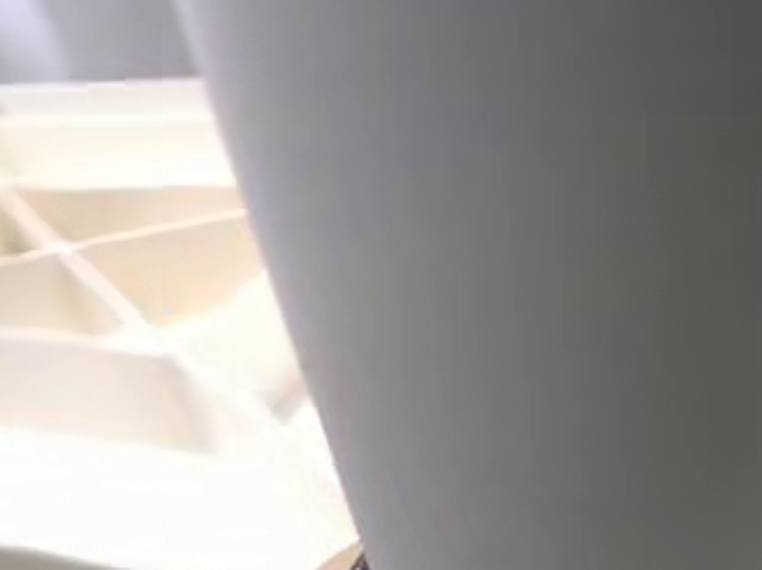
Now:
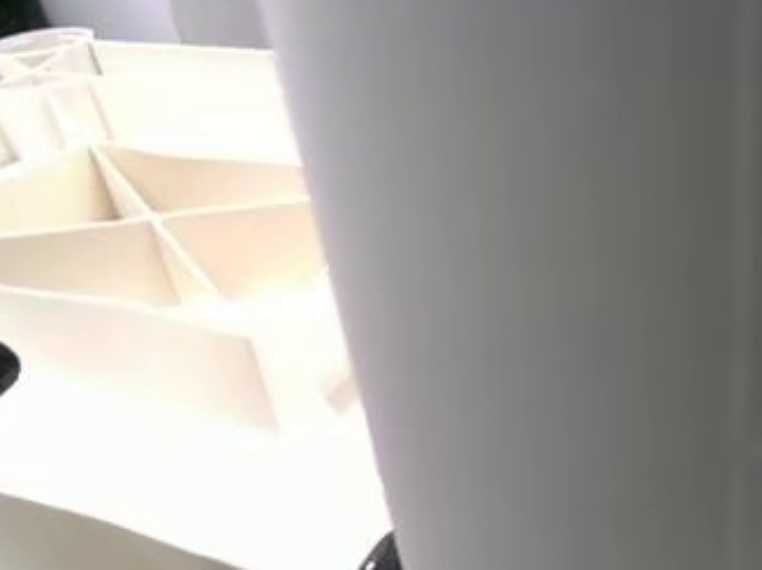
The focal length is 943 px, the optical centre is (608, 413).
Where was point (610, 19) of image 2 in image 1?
out of view
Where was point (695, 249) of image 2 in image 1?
out of view
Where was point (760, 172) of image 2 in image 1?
out of view
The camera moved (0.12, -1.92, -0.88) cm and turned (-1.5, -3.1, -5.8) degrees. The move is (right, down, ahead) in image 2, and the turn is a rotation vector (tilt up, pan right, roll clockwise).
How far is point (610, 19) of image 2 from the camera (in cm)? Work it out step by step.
In image 1: out of view, so can't triangulate
Depth ~ 4.2 cm
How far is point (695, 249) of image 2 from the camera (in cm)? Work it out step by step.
In image 1: out of view, so can't triangulate
Depth ~ 4.7 cm
